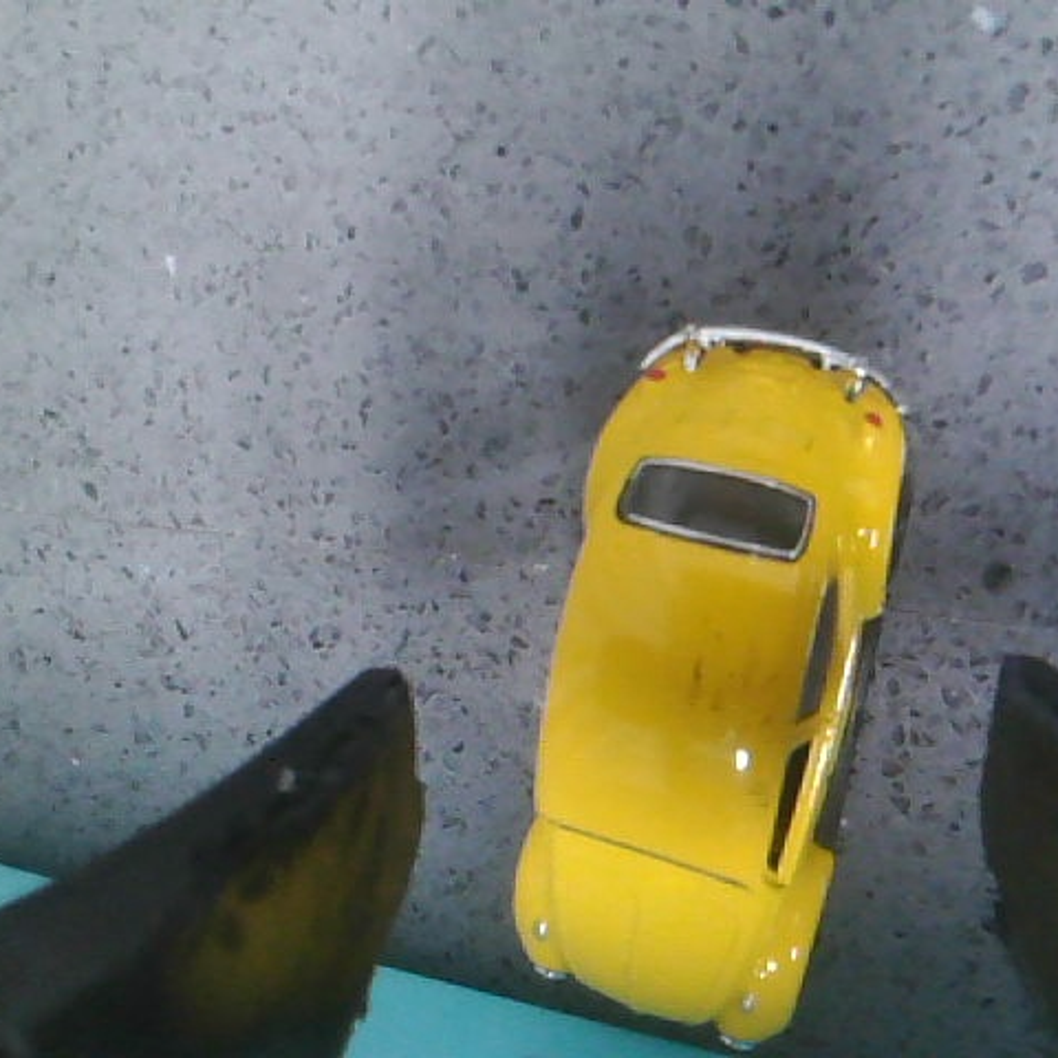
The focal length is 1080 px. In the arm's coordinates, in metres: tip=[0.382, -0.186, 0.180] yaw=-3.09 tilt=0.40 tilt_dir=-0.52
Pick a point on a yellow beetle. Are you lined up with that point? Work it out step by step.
Yellow beetle: at (746, 479)
Going straight down, the gripper lands at: (745, 721)
Error right in the image ≈ -0.004 m
Error up in the image ≈ 0.029 m
Image right, in the arm's axes = (cos(yaw), sin(yaw)) = (cos(-3.09), sin(-3.09)) = (-0.999, -0.052)
Image up, in the arm's axes = (-sin(yaw), cos(yaw)) = (0.052, -0.999)
Move = error right × image right + error up × image up = -0.004 × (-0.999, -0.052) + 0.029 × (0.052, -0.999) = (0.006, -0.029) m
Target = tip + move = (0.382, -0.186) + (0.006, -0.029) = (0.388, -0.215) m
Length of the move = √(0.006² + (-0.029)²) = 0.030 m
Lined up (within 0.02 m)? 0.030 ≥ 0.02, so no
